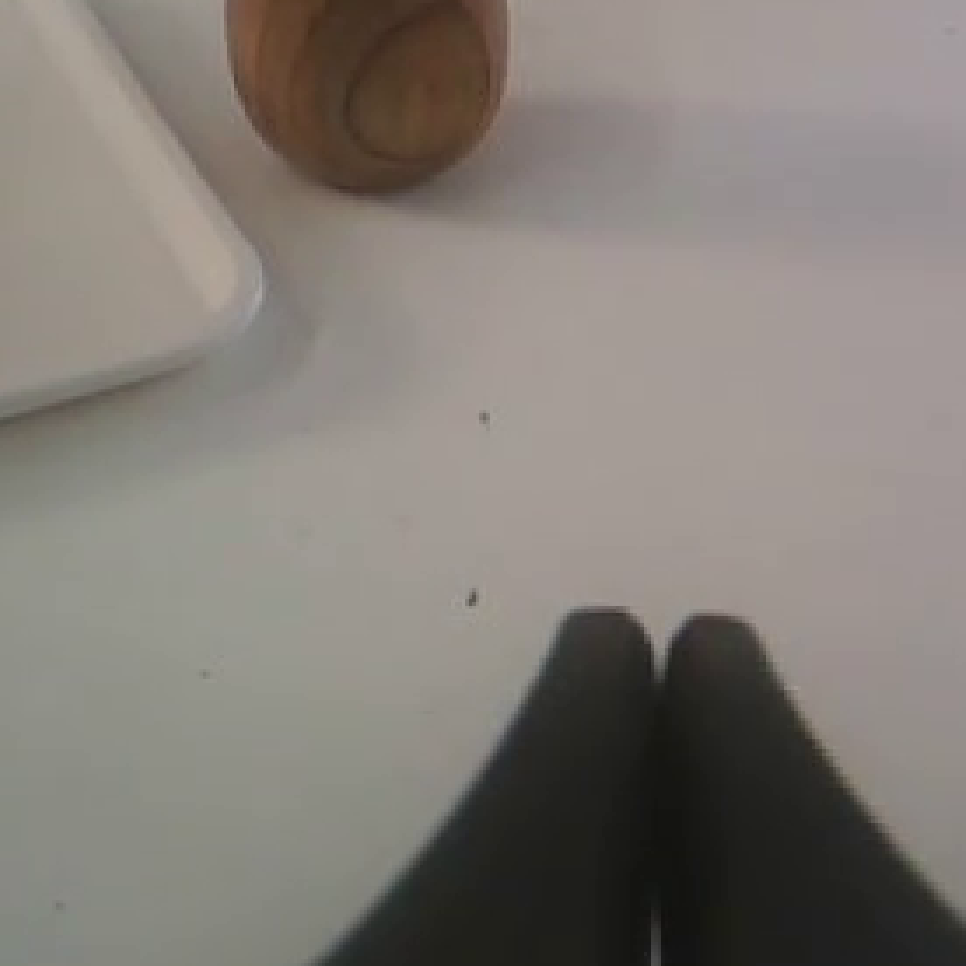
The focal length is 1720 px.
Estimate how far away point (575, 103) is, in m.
0.547
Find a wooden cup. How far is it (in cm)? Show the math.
Location: (369, 15)
Endpoints: (225, 17), (505, 17)
Size in pixels = 505 − 225 = 280 px
Real size ≈ 7.8 cm
Depth = focal length × real size / size in pixels = 1720 × 7.8 / 280 = 47.9 cm
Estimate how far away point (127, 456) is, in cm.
39.4
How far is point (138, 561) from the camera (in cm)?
36.5
